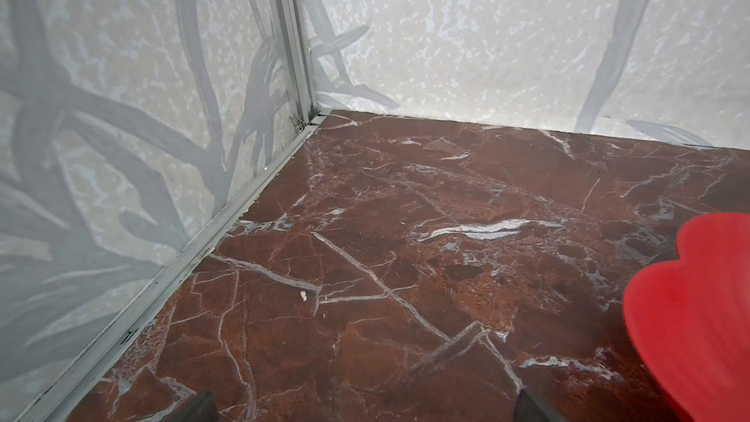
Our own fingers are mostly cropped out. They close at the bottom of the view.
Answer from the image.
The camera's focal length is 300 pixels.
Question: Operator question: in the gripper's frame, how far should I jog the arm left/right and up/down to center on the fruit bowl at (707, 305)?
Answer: Move 196 mm right and 22 mm down.

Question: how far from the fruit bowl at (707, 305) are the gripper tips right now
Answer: I'd put it at 211 mm.

